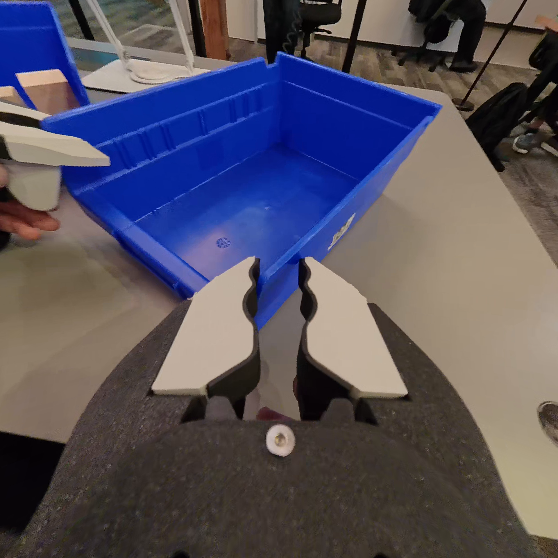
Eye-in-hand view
If you stretched a string from the spot at 62,196 straight to the spot at 441,68, how long would it be? Reply in plain English.
In the real scene, the spot at 62,196 and the spot at 441,68 are separated by 4.591 meters, point to point.
Estimate how far from the lens the spot at 311,345 is. Reply in plain English.
From the lens, the spot at 311,345 is about 0.075 meters away.
What depth does the camera see the spot at 171,325 at? Reply in plain English.
The spot at 171,325 has a depth from the camera of 0.081 meters.
How far away from the viewer does the spot at 62,196 sit? Reply in plain English.
The camera sees the spot at 62,196 at a depth of 0.273 meters.
Depth order question: does the spot at 304,311 come after the spot at 18,84 going away from the camera? Answer yes or no.
No
